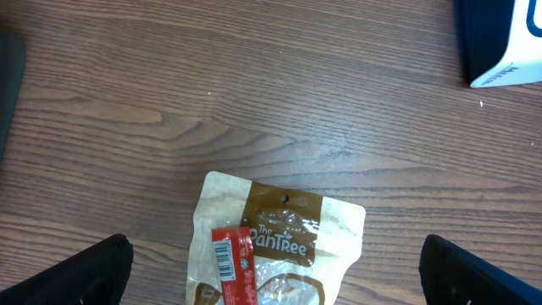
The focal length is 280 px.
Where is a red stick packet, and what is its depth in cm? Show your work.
Location: (232, 242)
Opposite edges: (219, 268), (253, 265)
Span in the image = √((253 − 219)² + (268 − 265)²) = 34 px
Real span ≈ 2.9 cm
Distance = focal length × real span / span in the image = 280 × 2.9 / 34 = 23.9 cm
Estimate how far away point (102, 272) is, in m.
0.080
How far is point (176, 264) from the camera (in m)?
0.259
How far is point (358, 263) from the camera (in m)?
0.264
